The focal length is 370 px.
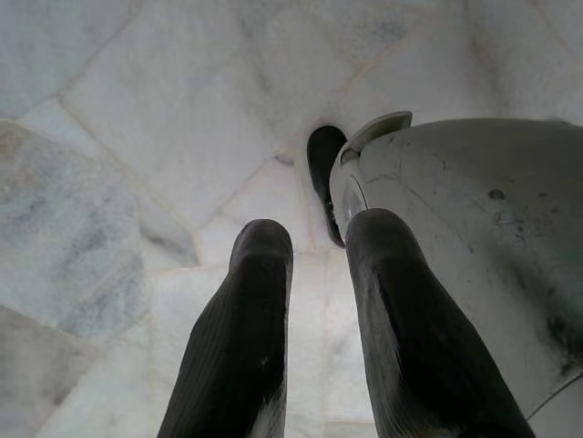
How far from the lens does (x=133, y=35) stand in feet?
1.896

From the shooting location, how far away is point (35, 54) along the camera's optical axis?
587 millimetres

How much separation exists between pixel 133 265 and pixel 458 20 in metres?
0.666

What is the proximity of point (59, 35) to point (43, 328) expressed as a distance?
0.509 metres

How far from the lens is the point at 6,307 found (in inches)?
26.28

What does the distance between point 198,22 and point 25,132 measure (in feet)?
1.131

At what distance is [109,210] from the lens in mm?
629

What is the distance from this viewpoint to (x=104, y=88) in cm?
59.4

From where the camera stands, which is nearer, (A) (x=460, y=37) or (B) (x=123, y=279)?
(A) (x=460, y=37)

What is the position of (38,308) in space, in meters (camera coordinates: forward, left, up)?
(0.666, 0.472, -0.164)

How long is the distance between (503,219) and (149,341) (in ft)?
2.258

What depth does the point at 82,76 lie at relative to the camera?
23.28 inches

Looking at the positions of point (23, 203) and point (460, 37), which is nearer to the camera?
point (460, 37)

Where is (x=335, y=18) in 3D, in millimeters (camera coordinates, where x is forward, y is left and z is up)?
(565, -59, 308)

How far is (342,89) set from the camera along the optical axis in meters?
0.582

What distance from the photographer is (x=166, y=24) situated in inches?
22.59

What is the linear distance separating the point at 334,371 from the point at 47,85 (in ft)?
2.253

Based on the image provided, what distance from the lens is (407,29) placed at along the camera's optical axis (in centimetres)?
56.5

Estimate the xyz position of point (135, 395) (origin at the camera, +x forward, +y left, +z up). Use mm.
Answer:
(688, 305, -332)

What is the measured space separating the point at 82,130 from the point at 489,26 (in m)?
0.672
